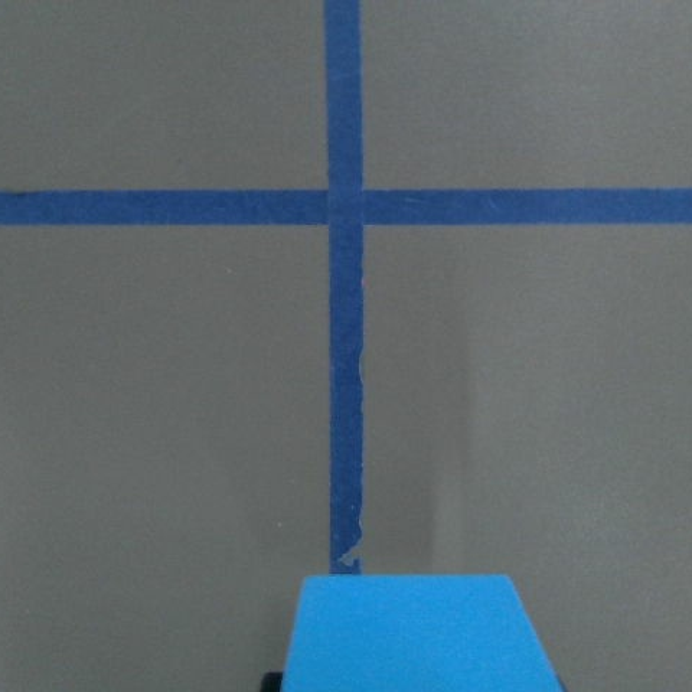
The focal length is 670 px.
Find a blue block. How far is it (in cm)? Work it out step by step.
Location: (369, 633)
Opposite edges: (294, 633), (534, 633)
Span in pixels = 534 - 294 = 240 px
True span ~ 5.0 cm
Distance = focal length * true span / span in pixels = 670 * 5.0 / 240 = 14.0 cm
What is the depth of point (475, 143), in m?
0.187
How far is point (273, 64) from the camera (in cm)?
18.6
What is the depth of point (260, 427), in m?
0.199
